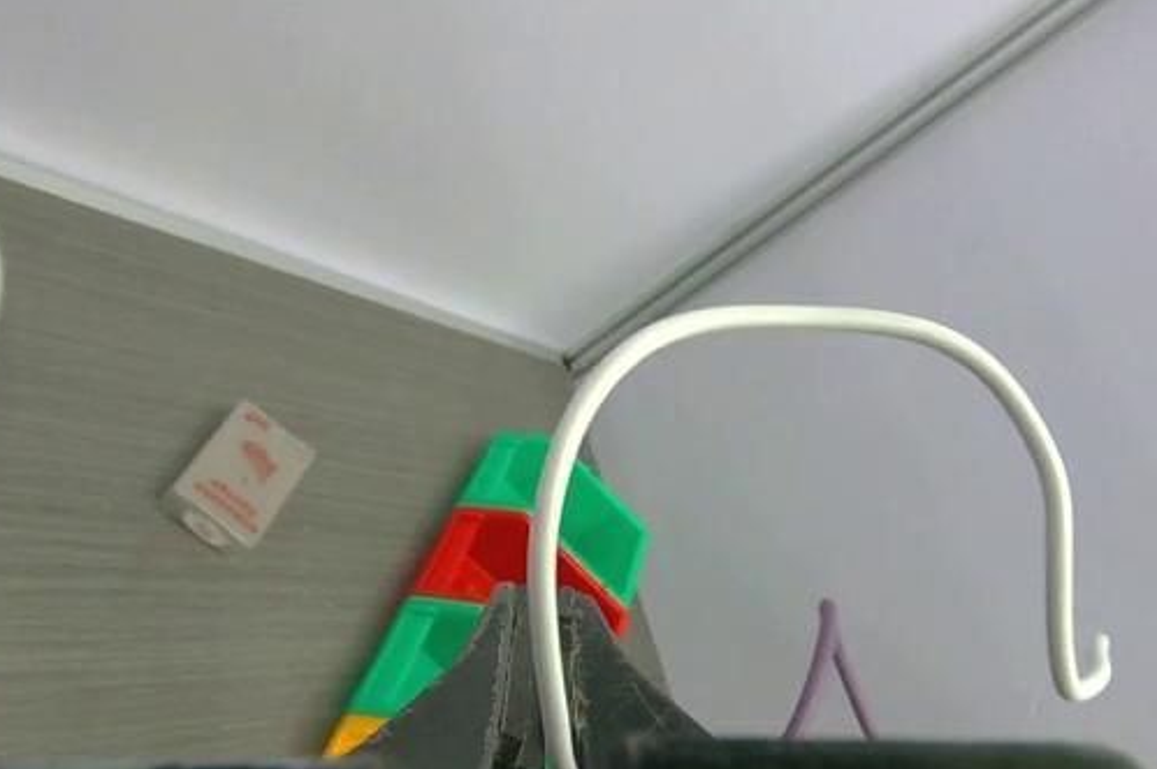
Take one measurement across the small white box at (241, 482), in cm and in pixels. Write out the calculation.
Physical size ≈ 6.8 cm
Opposite edges: (200, 450), (277, 510)
Size in the image = √((277 - 200)² + (510 - 450)²) = 98 px
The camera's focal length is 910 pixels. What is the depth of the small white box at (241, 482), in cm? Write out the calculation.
Distance from the camera = focal length · physical size / size in the image = 910 · 6.8 / 98 = 63.1 cm
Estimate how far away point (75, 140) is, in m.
0.69
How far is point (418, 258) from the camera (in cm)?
92.4
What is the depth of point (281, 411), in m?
0.75
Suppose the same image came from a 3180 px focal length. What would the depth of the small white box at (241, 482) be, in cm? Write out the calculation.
Distance from the camera = focal length · physical size / size in the image = 3180 · 6.8 / 98 = 220.7 cm
